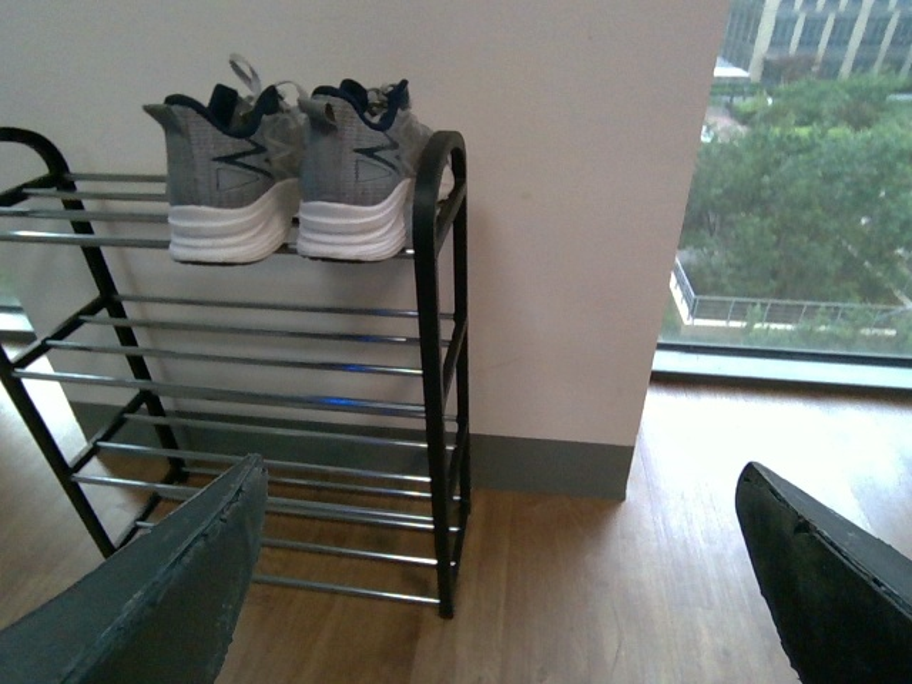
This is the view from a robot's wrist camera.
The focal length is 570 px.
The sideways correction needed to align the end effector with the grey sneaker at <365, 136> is 7 centimeters left.
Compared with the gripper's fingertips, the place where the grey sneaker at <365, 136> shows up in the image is higher.
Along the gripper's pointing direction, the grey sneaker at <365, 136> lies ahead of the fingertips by 35 centimeters.
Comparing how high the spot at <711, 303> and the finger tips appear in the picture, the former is higher.
